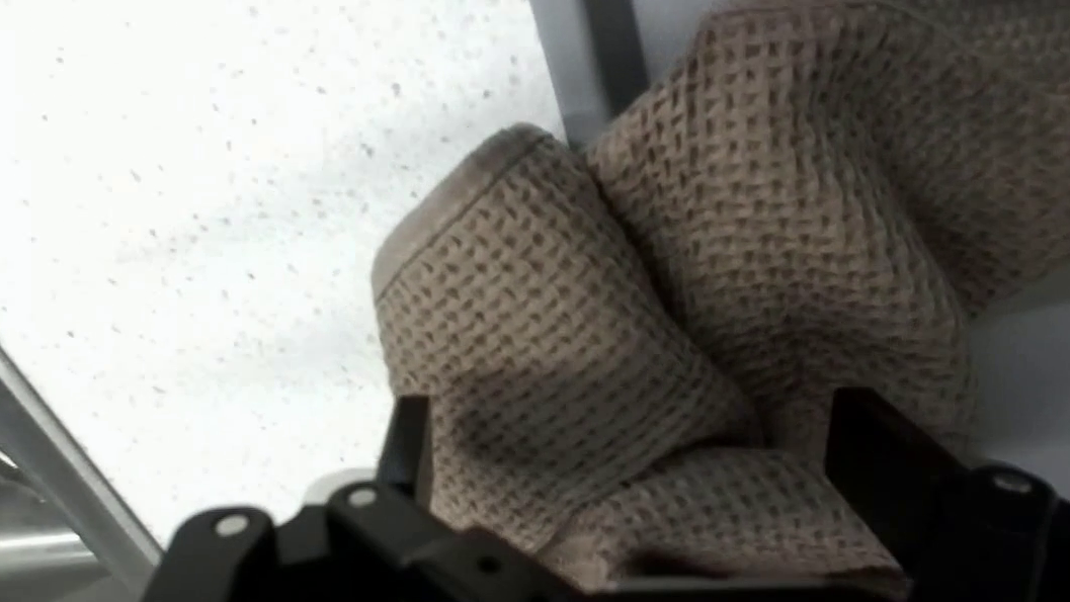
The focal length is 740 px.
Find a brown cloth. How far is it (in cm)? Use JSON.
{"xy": [640, 288], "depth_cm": 15.7}
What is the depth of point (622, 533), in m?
0.163
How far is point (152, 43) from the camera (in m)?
0.208
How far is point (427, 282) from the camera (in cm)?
15.8
